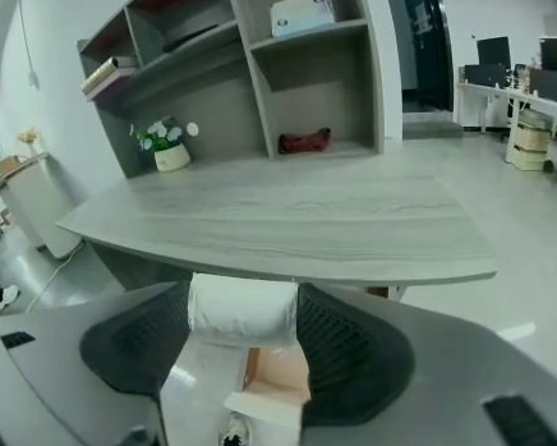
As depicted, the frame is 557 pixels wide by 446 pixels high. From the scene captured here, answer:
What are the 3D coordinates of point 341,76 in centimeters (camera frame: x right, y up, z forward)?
(16.7, 34.8, 38.2)

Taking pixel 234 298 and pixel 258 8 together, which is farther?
pixel 258 8

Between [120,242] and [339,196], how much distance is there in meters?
0.37

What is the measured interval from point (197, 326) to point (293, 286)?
0.06 metres

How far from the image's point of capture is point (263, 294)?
3.97 inches

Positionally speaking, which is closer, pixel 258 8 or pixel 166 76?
pixel 258 8

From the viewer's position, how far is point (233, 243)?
24.0cm

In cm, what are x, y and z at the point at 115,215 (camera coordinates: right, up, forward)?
(-38.4, 0.4, 36.5)

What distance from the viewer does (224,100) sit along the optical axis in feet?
1.55

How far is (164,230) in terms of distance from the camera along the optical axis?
286mm

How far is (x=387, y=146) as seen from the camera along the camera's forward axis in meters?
0.41

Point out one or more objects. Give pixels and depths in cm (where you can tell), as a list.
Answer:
- white roll (242, 309): 9.7 cm
- open wooden drawer (280, 372)

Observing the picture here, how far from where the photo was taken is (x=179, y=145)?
548 mm

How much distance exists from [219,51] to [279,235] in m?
0.51

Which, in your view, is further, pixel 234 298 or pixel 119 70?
pixel 119 70

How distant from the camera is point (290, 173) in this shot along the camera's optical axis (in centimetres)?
37.8

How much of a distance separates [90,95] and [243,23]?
56.3 centimetres

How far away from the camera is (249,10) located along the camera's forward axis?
0.28 m
